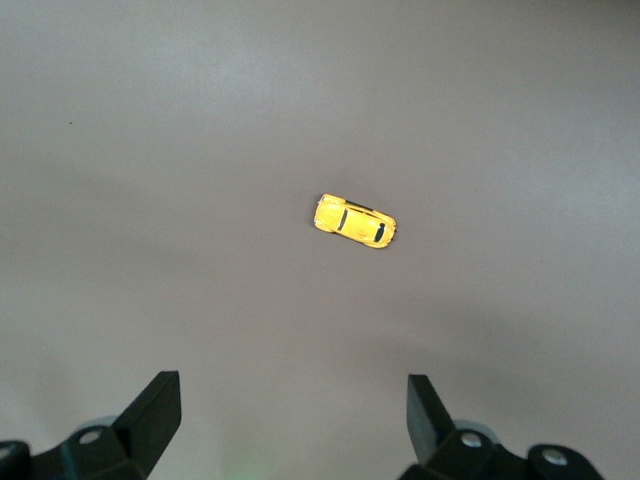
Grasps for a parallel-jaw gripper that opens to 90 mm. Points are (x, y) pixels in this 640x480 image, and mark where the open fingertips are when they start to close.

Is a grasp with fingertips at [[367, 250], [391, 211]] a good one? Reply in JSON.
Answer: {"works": true}

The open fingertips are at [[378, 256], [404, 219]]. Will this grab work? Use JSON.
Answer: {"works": false, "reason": "slips"}

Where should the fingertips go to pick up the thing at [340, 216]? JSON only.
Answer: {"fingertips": [[347, 243], [363, 198]]}

